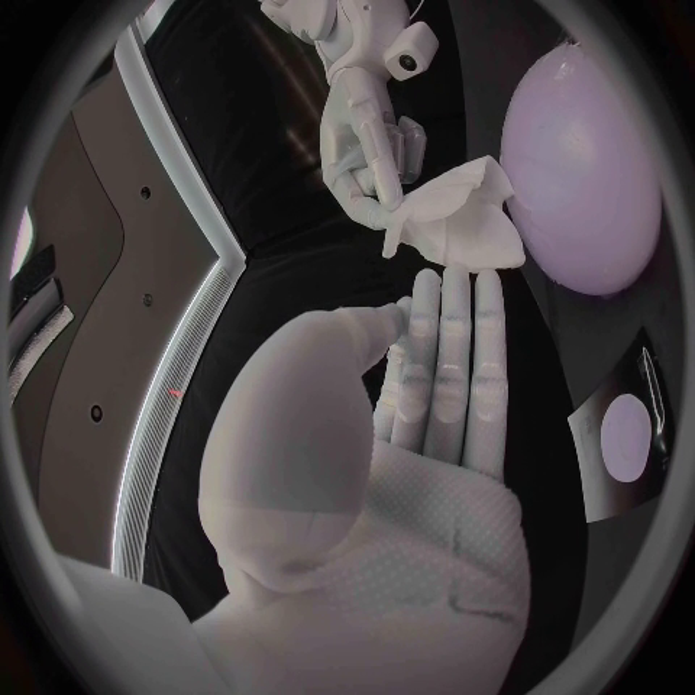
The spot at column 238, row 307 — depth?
It's about 1.232 m away.
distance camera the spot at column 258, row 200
About 1.106 m.
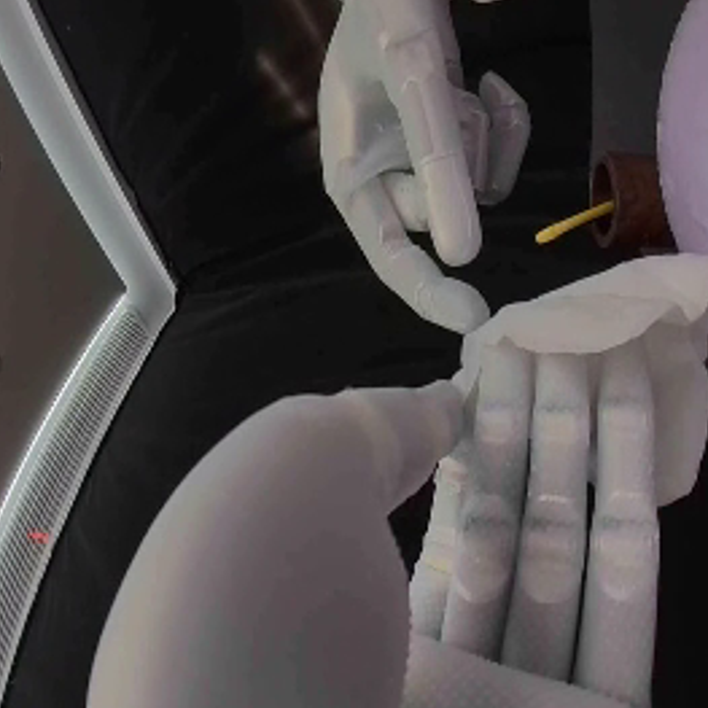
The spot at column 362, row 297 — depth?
It's about 1.096 m away.
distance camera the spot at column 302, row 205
About 1.251 m.
